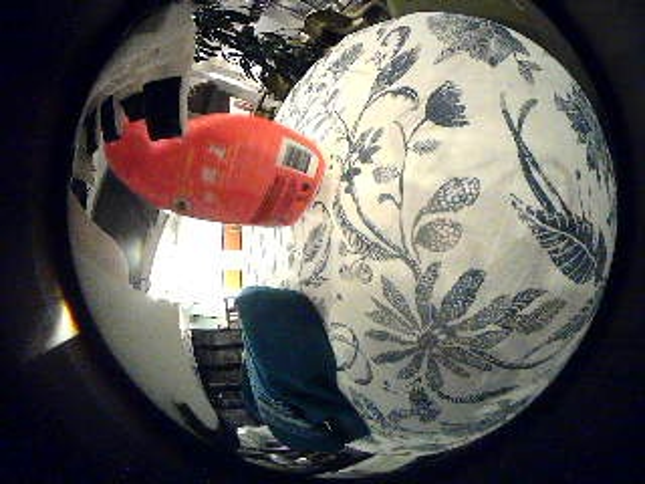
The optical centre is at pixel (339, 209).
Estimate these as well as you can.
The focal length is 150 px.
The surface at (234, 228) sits 408.6 centimetres from the camera.
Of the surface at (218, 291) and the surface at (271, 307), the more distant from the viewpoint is the surface at (218, 291).
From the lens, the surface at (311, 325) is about 12.5 centimetres away.
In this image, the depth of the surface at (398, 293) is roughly 8.8 centimetres.
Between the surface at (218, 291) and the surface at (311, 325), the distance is 489.6 centimetres.
